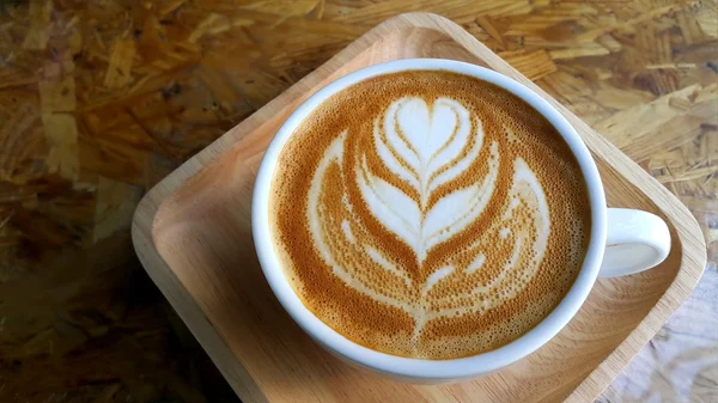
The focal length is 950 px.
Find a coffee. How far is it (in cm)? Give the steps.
Location: (430, 214)
Edges: (272, 193), (588, 236)
Apparent size = √((588 − 272)² + (236 − 193)²) = 319 px
True size ≈ 10.1 cm
Distance from the camera = focal length × true size ÷ apparent size = 950 × 10.1 ÷ 319 = 30.1 cm
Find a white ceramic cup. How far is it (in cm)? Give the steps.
Location: (618, 256)
Edges: (255, 238), (668, 245)
Apparent size = √((668 − 255)² + (245 − 238)²) = 413 px
True size ≈ 12.6 cm
Distance from the camera = focal length × true size ÷ apparent size = 950 × 12.6 ÷ 413 = 29.0 cm
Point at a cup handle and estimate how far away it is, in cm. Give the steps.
Location: (633, 242)
Edges: (602, 276), (657, 217)
Apparent size = √((657 − 602)² + (276 − 217)²) = 81 px
True size ≈ 2.5 cm
Distance from the camera = focal length × true size ÷ apparent size = 950 × 2.5 ÷ 81 = 29.3 cm
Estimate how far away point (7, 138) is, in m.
0.378
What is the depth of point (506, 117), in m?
0.314
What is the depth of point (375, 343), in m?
0.284
